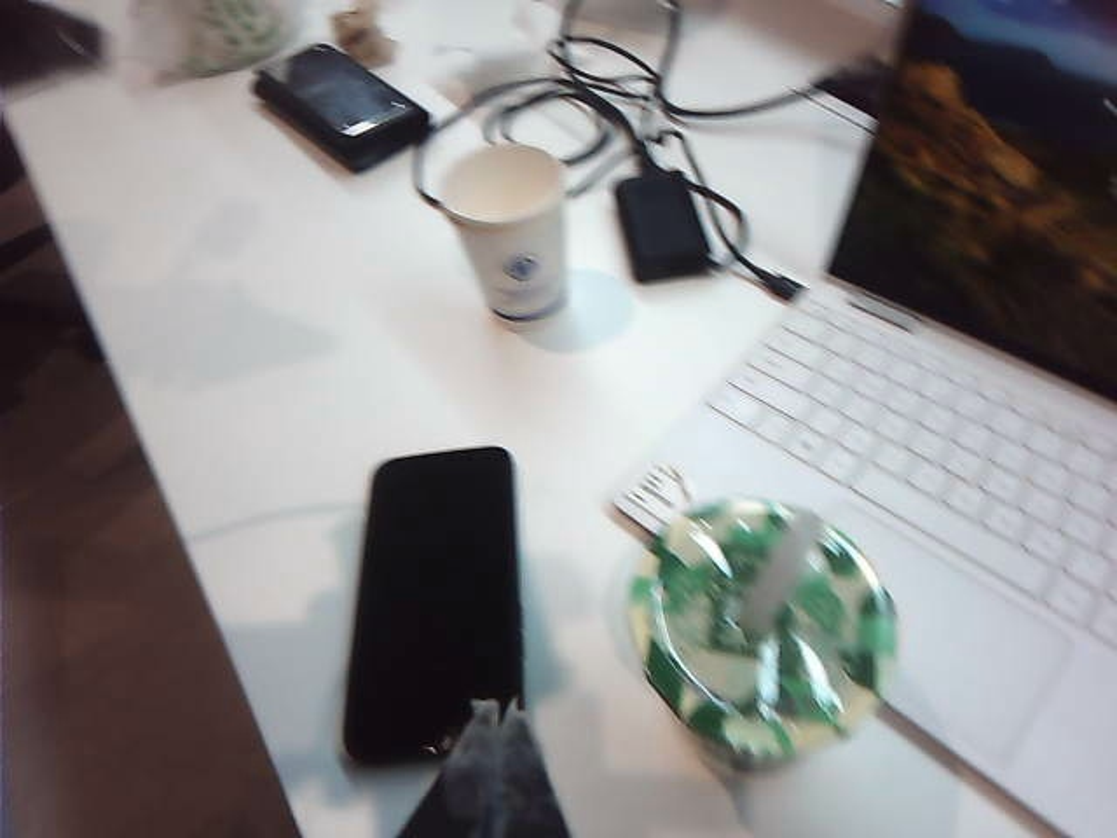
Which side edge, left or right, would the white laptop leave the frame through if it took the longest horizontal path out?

left

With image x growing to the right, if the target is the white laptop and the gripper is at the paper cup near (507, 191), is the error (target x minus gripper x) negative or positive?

positive

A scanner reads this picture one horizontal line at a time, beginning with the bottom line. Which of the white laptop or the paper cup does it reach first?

the white laptop

